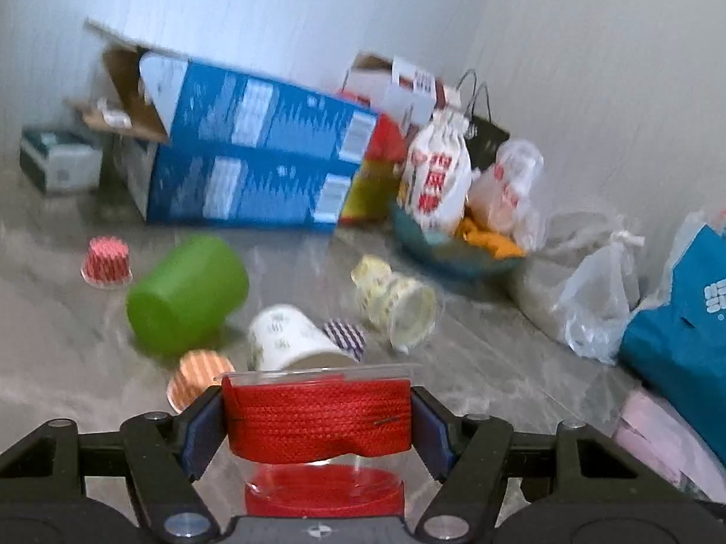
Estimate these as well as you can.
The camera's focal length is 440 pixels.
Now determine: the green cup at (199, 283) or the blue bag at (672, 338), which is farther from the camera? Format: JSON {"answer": "blue bag"}
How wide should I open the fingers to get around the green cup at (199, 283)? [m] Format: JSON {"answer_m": 0.067}
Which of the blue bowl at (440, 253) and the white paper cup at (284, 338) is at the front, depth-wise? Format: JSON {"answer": "white paper cup"}
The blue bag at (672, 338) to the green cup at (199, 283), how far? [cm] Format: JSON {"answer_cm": 65.5}
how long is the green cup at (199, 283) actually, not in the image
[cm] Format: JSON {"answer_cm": 10.2}
